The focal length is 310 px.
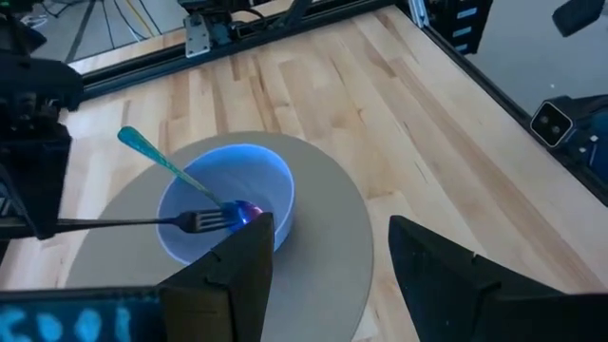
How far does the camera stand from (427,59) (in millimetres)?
513

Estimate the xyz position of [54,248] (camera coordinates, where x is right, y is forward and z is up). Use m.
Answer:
(-0.343, 0.413, -0.101)

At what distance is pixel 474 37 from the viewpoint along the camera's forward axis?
0.738 m

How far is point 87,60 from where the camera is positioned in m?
0.700

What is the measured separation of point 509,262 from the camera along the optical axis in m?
0.308

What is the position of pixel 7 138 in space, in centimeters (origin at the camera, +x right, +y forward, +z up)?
(-21.6, 21.9, 2.6)

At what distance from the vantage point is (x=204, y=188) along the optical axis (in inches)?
14.11

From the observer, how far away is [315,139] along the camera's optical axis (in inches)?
17.70

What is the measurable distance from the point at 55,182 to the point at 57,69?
0.283ft

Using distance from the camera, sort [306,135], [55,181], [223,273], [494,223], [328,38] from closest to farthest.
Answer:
[223,273] → [55,181] → [494,223] → [306,135] → [328,38]

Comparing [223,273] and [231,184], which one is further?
[231,184]

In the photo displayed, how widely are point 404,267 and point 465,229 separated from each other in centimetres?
28.4

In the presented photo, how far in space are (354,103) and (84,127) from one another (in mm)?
495

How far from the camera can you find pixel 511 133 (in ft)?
1.306

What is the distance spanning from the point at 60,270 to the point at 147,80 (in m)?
0.387

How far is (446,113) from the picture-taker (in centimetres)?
43.7
